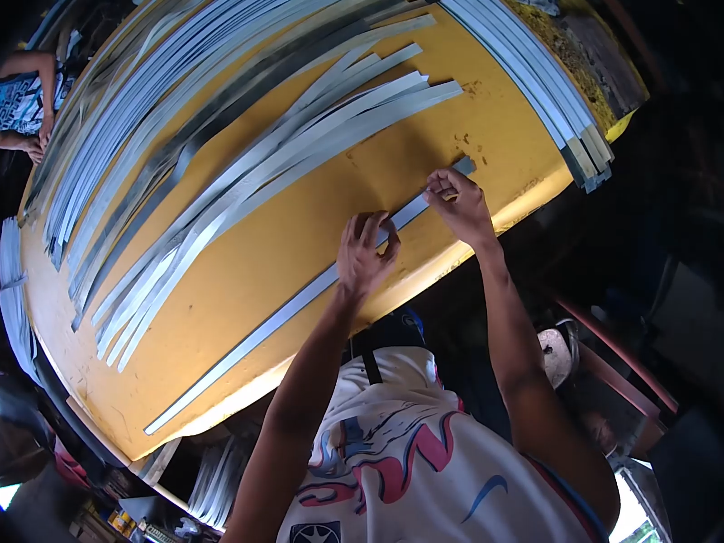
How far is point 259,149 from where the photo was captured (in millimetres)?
430

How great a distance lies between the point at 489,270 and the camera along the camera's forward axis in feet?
1.22

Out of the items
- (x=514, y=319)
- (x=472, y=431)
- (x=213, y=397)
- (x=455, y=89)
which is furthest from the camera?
(x=213, y=397)

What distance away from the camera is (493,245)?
0.36 meters

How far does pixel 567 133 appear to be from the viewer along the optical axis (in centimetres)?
39.8

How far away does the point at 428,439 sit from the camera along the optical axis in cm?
26.1

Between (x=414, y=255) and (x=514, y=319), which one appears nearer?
(x=514, y=319)

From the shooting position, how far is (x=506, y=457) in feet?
0.63

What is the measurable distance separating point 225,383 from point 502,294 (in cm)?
59.1

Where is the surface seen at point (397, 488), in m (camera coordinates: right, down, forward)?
(0.035, 0.214, 0.213)

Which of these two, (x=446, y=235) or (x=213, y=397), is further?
(x=213, y=397)

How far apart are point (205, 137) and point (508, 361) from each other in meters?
0.63

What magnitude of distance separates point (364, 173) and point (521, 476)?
0.47 m

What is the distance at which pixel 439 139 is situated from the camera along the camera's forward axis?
43.5 cm

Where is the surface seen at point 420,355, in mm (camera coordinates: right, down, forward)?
(119, 169, 536)

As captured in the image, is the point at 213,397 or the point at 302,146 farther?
the point at 213,397

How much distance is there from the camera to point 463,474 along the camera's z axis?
0.20 metres

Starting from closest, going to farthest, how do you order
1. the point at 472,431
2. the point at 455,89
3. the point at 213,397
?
the point at 472,431 → the point at 455,89 → the point at 213,397

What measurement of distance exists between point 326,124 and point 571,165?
1.628ft

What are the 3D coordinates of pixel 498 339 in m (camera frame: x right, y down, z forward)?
(0.206, 0.101, 0.375)

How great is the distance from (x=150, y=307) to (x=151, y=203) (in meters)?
0.23

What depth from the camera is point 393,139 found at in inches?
17.24

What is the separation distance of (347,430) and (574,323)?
98.9 cm
